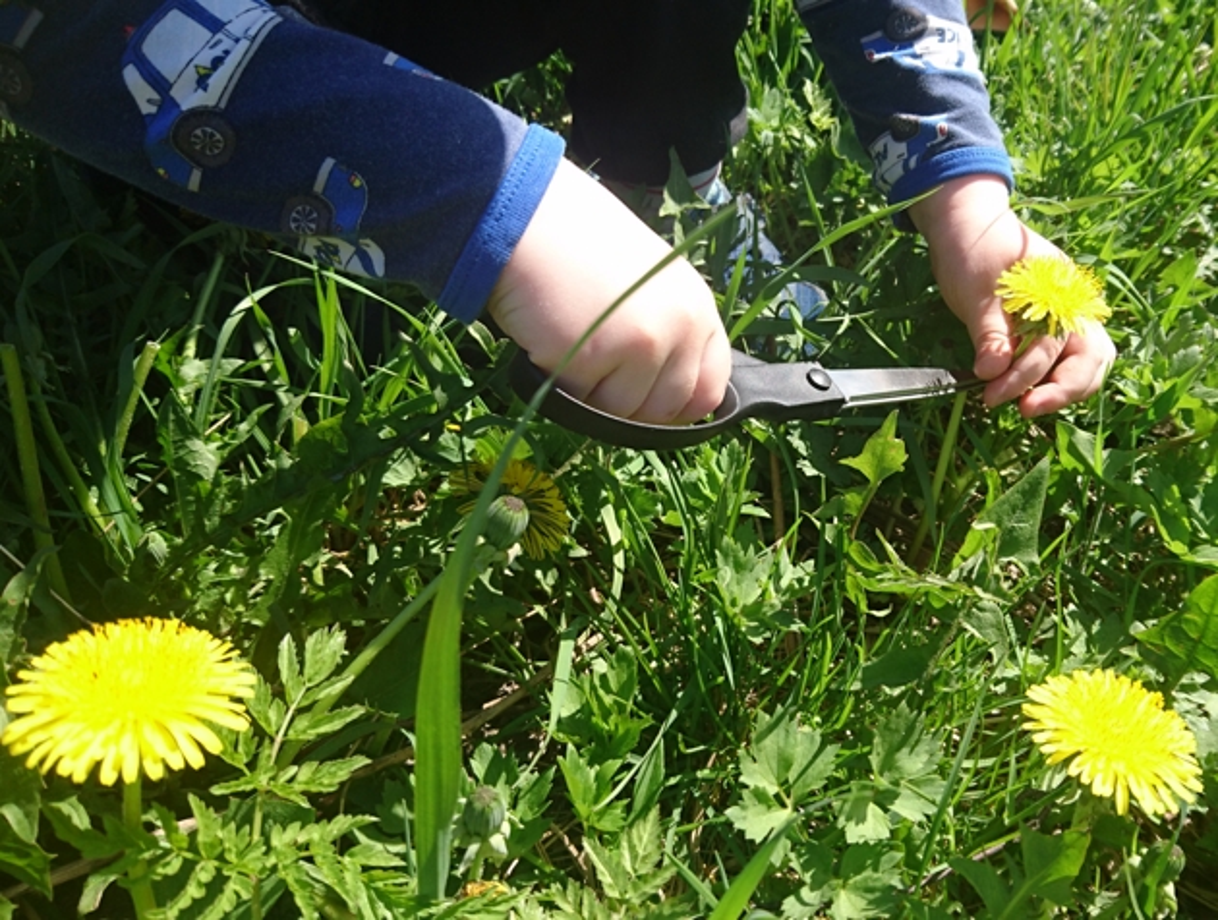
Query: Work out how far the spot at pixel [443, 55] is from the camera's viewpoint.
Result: Depth: 82.1 centimeters.
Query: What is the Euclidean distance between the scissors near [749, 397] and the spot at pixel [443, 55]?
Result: approx 29.0 centimeters
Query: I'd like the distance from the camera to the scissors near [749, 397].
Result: Depth: 63.1 centimeters.
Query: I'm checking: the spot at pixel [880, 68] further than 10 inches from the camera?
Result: Yes.
